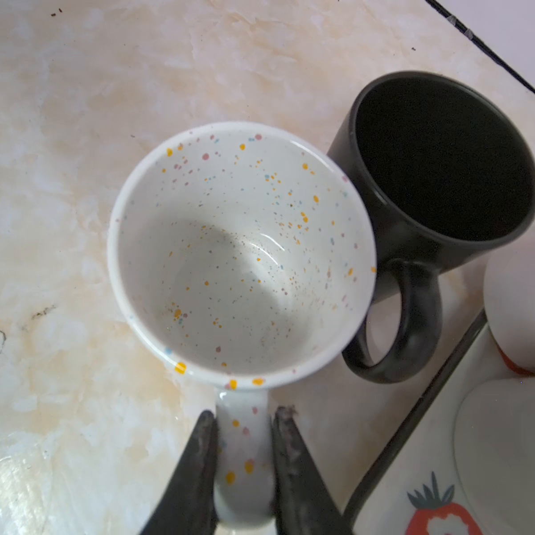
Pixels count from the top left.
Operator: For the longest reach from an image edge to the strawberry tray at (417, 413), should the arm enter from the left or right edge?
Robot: left
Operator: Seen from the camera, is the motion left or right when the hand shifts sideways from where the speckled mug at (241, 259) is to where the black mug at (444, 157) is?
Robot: right
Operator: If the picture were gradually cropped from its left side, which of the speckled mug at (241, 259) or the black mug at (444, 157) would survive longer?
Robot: the black mug
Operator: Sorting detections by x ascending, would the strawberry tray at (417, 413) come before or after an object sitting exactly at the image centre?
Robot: after
